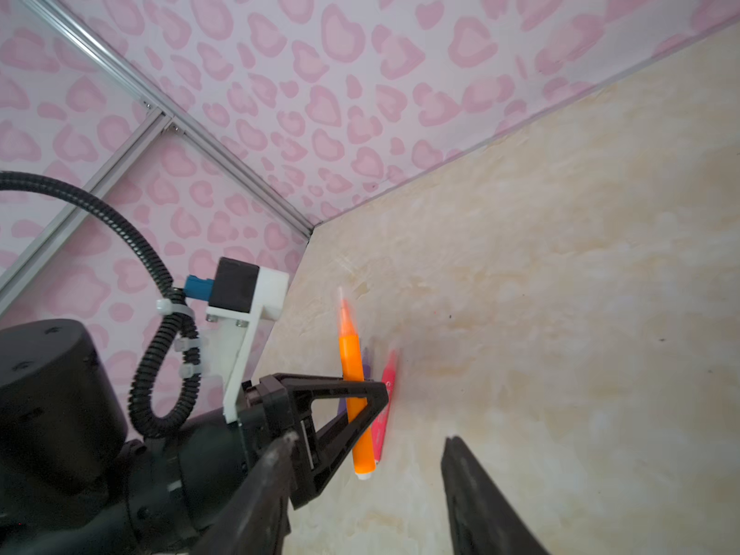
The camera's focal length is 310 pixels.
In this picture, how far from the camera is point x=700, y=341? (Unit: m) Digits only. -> 0.221
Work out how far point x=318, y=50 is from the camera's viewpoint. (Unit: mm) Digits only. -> 497
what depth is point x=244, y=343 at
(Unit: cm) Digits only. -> 18.9
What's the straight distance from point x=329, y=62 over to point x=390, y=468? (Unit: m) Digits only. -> 0.554
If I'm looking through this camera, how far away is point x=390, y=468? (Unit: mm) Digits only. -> 326
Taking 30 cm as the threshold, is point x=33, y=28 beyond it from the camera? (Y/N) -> Y.
